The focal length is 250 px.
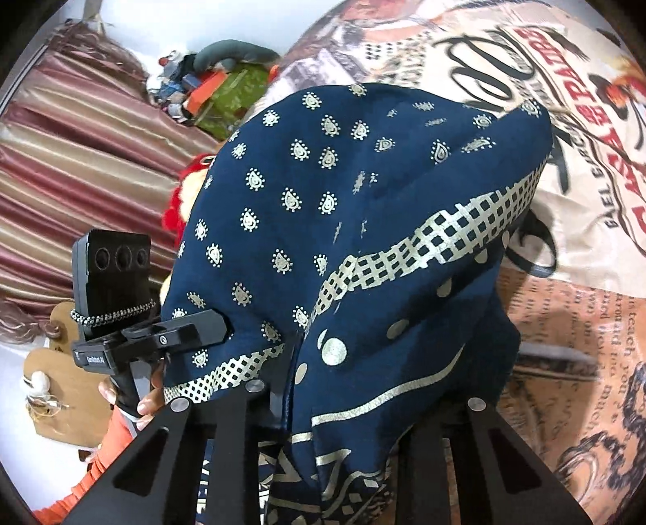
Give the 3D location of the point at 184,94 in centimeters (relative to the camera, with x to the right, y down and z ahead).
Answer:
(-92.2, -113.5, 120.8)

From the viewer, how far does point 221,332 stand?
116 millimetres

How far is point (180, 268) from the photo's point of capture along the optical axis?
0.423ft

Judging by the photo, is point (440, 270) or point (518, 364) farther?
point (518, 364)

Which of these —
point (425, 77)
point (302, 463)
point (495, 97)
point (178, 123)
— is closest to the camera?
point (302, 463)

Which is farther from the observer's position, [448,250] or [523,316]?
[523,316]

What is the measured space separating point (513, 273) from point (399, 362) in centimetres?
11.4

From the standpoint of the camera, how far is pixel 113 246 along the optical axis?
0.153 meters

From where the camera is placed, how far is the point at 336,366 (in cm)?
7.1

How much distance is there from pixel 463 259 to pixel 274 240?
0.086 metres

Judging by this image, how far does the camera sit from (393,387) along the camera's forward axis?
0.211 feet

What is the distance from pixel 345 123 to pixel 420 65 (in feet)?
0.553

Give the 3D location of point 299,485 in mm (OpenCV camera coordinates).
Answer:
(-9, 82, 65)

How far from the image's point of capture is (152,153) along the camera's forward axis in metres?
1.312

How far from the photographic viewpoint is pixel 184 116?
124.5cm

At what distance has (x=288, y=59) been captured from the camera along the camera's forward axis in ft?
1.435

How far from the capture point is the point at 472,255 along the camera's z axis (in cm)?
6.8

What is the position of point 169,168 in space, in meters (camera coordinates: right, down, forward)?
(-1.073, -0.670, 1.429)

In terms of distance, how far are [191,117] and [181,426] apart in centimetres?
174.9

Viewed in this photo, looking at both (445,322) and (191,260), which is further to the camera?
(191,260)

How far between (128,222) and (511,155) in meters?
1.881

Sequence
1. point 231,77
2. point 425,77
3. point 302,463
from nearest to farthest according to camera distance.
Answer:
1. point 302,463
2. point 425,77
3. point 231,77

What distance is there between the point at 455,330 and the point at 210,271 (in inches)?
4.54
